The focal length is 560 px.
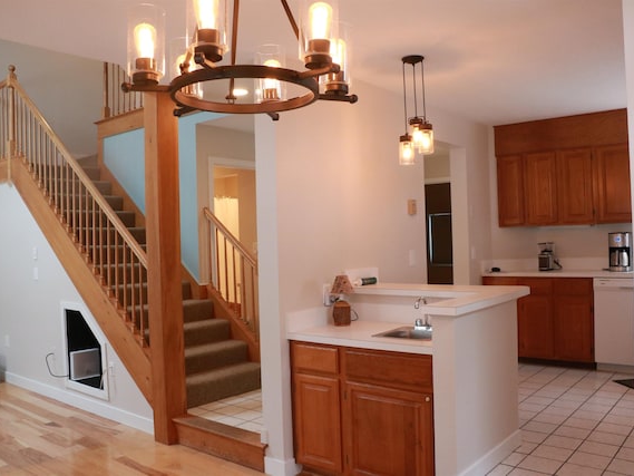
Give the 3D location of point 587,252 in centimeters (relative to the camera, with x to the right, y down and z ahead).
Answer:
(296, 16, 616)

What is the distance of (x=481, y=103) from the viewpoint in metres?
5.15

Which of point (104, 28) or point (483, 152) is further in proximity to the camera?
point (483, 152)

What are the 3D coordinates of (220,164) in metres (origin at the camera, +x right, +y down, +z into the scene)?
(-1.08, -0.82, 6.24)

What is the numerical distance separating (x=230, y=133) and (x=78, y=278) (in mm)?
2424

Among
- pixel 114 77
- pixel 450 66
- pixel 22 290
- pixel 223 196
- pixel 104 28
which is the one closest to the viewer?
pixel 104 28

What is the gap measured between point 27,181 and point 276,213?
132 inches

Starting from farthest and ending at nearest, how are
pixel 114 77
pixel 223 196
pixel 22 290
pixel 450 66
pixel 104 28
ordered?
pixel 223 196
pixel 114 77
pixel 22 290
pixel 450 66
pixel 104 28

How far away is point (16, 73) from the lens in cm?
647

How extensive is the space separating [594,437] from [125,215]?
16.0ft

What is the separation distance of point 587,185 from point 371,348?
394 centimetres

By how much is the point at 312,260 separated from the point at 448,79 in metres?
1.85

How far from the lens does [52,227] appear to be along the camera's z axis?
5.11 meters

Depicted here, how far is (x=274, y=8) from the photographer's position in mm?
2817

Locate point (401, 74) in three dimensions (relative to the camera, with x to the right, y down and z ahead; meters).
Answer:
(0.61, -1.18, 4.06)

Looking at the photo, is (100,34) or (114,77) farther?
(114,77)

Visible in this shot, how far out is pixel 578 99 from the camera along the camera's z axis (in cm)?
514

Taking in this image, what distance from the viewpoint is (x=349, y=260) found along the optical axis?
12.9 feet

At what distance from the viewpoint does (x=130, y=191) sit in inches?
251

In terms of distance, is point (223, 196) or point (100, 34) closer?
point (100, 34)

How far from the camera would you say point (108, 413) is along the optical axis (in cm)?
452

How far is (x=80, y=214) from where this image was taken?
16.4 feet

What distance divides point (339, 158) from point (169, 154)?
1216 mm
